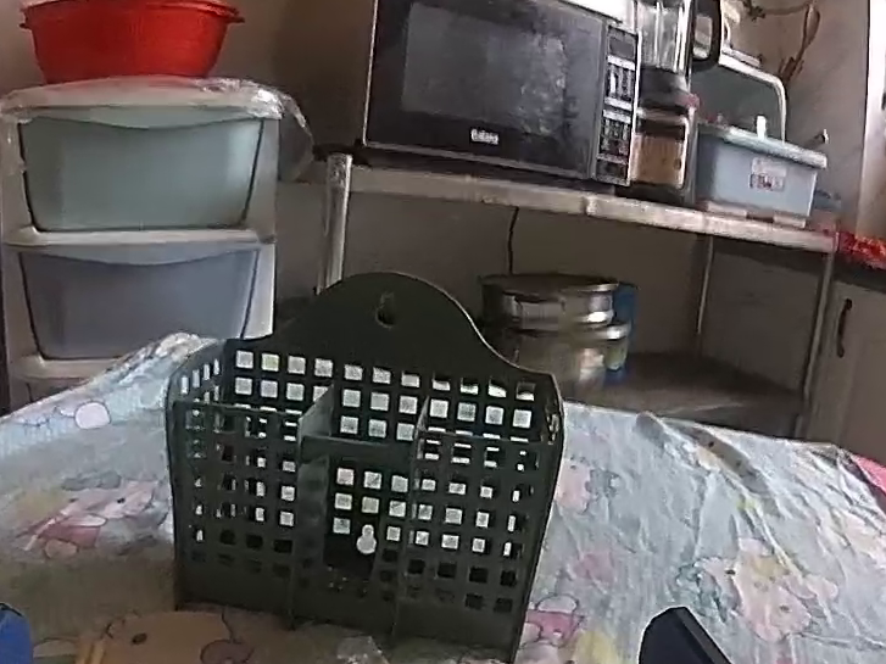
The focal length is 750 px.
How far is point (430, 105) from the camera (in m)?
0.919
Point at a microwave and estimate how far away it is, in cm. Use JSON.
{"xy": [414, 66], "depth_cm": 89.3}
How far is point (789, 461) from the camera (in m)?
0.610
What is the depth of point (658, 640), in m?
0.103
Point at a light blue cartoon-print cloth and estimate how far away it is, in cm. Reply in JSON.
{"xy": [42, 512], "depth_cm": 43.6}
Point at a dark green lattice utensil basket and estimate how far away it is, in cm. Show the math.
Location: (360, 462)
Endpoints: (166, 418), (554, 484)
Size in pixels = √((554 - 166)² + (484 - 418)²) = 394 px
Physical size ≈ 17.4 cm
Depth = focal length × physical size / size in pixels = 750 × 17.4 / 394 = 33.1 cm
